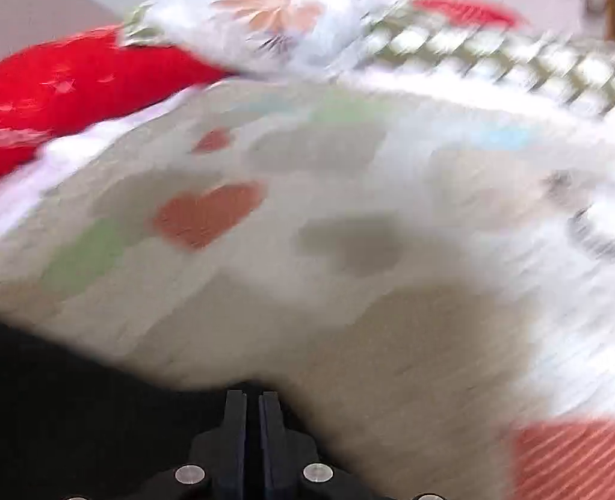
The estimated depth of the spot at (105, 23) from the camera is 141.2 centimetres.
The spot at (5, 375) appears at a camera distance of 14.0 centimetres.
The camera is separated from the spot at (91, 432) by 12.0 centimetres.
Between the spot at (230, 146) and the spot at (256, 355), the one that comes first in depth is the spot at (256, 355).
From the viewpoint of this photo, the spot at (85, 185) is 38.2 centimetres away.
